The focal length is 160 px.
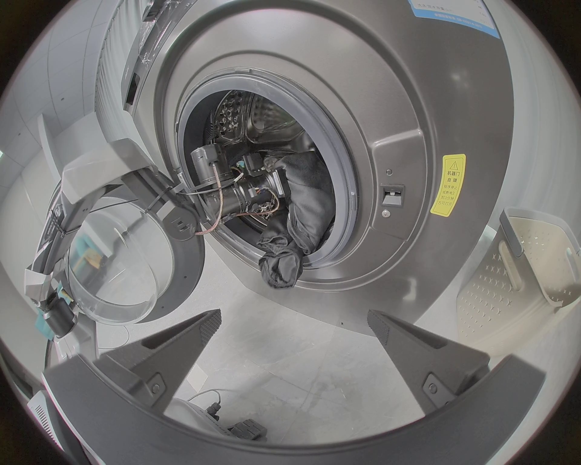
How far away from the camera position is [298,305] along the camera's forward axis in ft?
1.506

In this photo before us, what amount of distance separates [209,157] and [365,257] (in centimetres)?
26.1

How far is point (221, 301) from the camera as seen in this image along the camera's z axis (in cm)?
65.1

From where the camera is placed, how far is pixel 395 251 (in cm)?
15.8

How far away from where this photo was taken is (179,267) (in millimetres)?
352

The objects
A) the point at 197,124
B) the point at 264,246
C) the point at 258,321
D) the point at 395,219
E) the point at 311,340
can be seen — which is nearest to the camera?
the point at 395,219

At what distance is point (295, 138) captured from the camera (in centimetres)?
40.6

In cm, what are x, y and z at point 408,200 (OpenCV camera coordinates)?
(10.3, -2.8, 11.7)

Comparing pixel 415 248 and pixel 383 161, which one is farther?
pixel 415 248

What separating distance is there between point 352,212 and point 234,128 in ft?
1.631

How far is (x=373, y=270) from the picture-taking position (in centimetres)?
19.6

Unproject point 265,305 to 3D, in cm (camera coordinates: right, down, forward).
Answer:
(-9.9, 28.9, 58.4)

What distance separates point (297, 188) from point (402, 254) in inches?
7.40

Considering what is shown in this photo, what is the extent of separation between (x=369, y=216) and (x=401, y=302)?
0.564ft

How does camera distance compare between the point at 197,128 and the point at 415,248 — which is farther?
the point at 197,128

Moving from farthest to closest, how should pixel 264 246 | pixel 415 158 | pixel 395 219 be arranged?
pixel 264 246
pixel 395 219
pixel 415 158

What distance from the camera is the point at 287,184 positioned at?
0.892ft

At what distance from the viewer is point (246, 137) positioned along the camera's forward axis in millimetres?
485

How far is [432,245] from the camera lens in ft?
0.409

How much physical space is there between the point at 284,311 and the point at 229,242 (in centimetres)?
33.2

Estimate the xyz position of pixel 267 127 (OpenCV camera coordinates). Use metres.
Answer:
(-0.072, -0.324, 0.430)

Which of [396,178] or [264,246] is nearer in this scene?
[396,178]

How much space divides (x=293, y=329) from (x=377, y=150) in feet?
1.801
